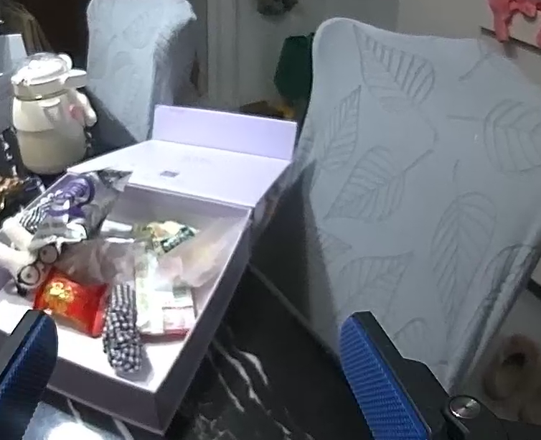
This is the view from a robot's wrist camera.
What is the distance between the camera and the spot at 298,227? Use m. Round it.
About 0.67 metres.
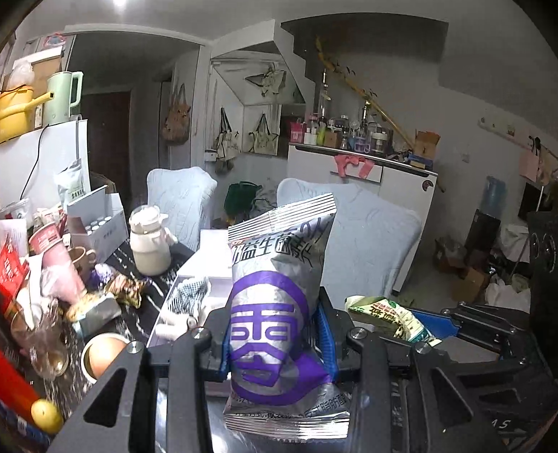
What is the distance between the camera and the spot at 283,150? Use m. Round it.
About 2.59 metres.
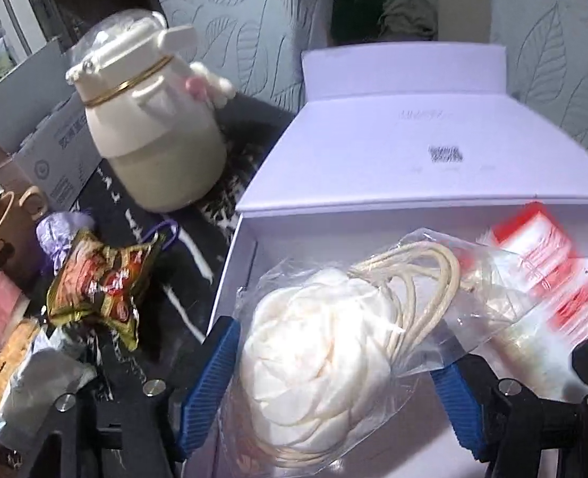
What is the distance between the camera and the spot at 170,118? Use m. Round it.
About 0.20 metres.
